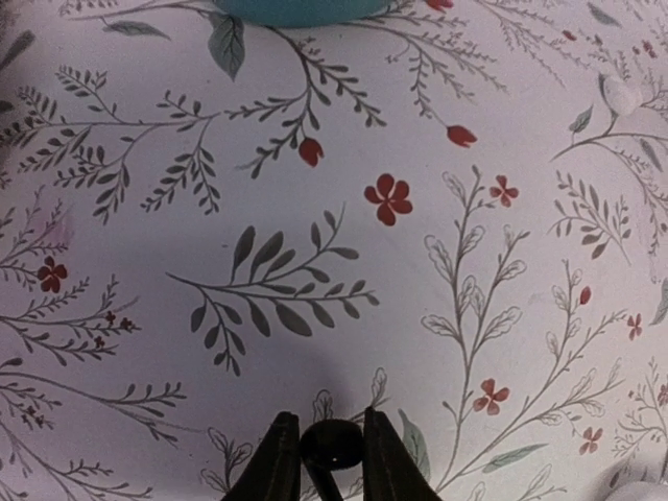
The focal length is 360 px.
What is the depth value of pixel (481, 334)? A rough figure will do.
About 0.11 m.
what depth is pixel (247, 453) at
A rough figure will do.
About 0.10 m.
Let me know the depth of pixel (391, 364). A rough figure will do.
About 0.11 m.
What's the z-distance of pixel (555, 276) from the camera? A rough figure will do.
About 0.12 m.
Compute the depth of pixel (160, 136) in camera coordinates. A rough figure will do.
About 0.12 m.
